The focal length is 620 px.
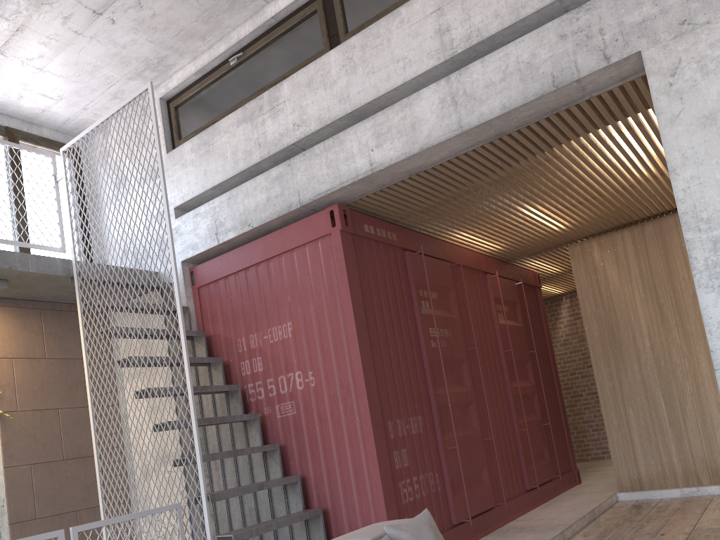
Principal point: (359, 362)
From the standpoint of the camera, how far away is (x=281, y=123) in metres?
5.33

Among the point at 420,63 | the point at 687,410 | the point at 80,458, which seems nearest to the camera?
the point at 420,63

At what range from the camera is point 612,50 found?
3751 millimetres

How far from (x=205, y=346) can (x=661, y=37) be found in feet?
14.2

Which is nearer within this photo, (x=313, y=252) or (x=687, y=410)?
(x=313, y=252)

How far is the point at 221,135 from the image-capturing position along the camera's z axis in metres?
5.77

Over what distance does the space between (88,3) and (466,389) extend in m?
4.83

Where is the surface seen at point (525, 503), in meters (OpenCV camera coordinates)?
(1.90, 1.61, 7.06)

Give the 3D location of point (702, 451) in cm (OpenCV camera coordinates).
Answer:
(384, 100, 691)

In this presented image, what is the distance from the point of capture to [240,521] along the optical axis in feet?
18.5

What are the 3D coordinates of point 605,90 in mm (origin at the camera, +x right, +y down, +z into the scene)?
(1623, -1800, 4071)

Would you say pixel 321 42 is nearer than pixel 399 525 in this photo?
No

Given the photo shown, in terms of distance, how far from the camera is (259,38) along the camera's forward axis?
5610 millimetres

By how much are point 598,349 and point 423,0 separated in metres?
4.64

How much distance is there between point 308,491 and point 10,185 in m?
4.39

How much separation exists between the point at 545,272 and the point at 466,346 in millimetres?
3434

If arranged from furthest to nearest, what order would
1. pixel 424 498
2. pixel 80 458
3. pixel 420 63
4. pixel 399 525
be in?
pixel 80 458
pixel 424 498
pixel 420 63
pixel 399 525

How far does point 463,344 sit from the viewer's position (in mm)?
6527

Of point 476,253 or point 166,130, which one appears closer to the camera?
point 166,130

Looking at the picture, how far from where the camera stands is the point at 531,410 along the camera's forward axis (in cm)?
781

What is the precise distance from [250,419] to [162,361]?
895 millimetres

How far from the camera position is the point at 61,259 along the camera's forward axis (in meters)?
5.49

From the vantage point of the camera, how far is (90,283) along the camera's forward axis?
5659 mm
